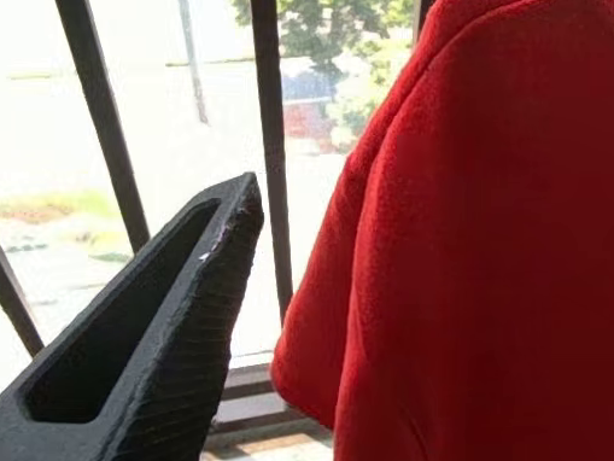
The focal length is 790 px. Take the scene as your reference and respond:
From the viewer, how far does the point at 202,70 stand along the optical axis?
0.543 metres

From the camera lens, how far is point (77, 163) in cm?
59.3

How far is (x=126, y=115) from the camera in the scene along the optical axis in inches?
22.15

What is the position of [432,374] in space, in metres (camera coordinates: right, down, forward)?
(0.023, 0.026, 0.140)

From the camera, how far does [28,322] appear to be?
717 mm

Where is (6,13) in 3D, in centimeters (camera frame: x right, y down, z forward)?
(-16.4, -12.3, 49.9)

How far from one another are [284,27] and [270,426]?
1.710ft

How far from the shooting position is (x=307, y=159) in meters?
0.618

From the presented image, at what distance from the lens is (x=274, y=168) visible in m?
0.606

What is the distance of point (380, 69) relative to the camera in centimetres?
56.4

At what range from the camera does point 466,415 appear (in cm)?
13.9

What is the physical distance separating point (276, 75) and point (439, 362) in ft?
1.375

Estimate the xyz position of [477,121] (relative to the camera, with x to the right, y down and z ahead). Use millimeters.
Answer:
(28, -18, 126)

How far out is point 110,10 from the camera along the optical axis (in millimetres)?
501
